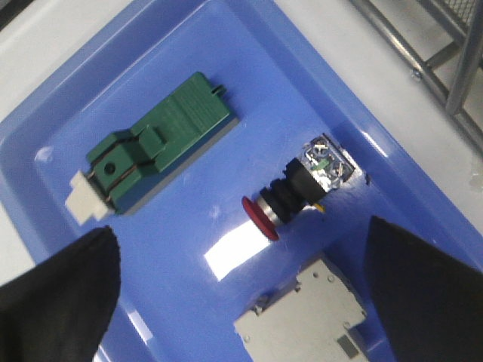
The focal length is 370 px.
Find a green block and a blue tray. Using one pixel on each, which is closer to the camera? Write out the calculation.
Green block: at (136, 160), depth ≈ 26.4 cm
Blue tray: at (175, 314), depth ≈ 29.4 cm
Depths: 26.4 < 29.4
Closer to the camera: green block
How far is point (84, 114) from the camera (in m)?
0.322
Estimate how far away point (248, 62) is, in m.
0.298
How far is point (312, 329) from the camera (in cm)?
23.6
